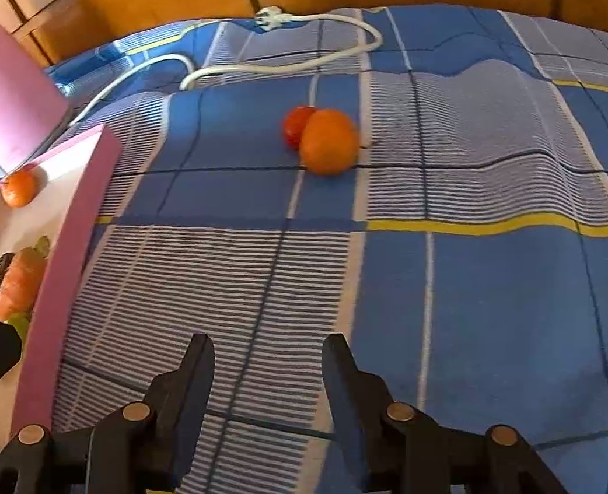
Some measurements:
camera range to the spot at (x=339, y=107) (inches): 9.4
camera range to the spot at (x=247, y=381) (inches): 5.9
camera range to the spot at (x=277, y=34) (inches): 13.5
camera range to the spot at (x=250, y=219) (inches): 8.1
